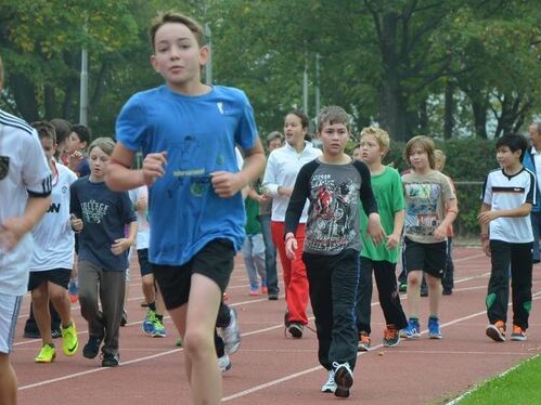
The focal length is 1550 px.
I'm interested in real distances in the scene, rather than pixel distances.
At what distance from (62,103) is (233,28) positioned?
75.9 feet

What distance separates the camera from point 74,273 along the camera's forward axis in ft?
55.6

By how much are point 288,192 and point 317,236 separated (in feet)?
14.0

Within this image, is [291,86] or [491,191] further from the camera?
[291,86]

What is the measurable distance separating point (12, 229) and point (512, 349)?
707cm

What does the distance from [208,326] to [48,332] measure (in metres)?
5.63

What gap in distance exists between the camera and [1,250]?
737cm

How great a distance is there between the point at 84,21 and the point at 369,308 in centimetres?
3154

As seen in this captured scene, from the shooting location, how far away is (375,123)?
70.4 m

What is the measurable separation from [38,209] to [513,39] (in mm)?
39134

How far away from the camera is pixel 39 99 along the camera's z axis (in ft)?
222

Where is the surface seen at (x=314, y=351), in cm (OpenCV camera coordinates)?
(39, 130, 1346)

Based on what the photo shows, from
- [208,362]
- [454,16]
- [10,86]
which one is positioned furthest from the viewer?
[10,86]

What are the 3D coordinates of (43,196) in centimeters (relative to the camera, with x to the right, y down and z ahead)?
(-110, -3, 754)

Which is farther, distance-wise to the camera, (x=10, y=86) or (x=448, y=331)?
(x=10, y=86)

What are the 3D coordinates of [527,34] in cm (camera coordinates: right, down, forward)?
(757, -497, 4549)

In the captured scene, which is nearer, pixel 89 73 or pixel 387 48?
pixel 387 48

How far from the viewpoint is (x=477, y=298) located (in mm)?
20198

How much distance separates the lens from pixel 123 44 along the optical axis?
5179cm

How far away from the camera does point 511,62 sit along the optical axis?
4706cm

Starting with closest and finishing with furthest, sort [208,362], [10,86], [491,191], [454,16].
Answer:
[208,362] → [491,191] → [454,16] → [10,86]

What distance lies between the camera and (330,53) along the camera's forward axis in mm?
48228

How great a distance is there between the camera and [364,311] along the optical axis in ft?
42.4
